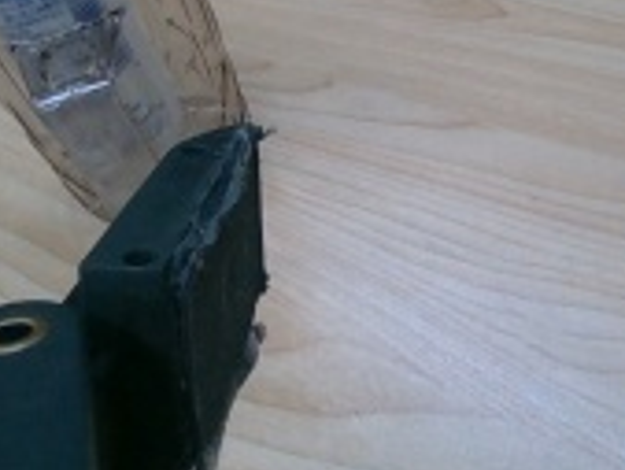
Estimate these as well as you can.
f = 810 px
When pixel x=523, y=346 and pixel x=123, y=368 are compared by distance to the camera, the closer is pixel x=123, y=368.
The depth of pixel x=600, y=431 is twenty centimetres.
Pixel x=412, y=272 lies at a distance from pixel x=523, y=346 of about four centimetres.
Pixel x=349, y=431 sits twenty-two centimetres from the camera.
The distance between the lens and pixel x=412, y=272 is twenty-five centimetres.
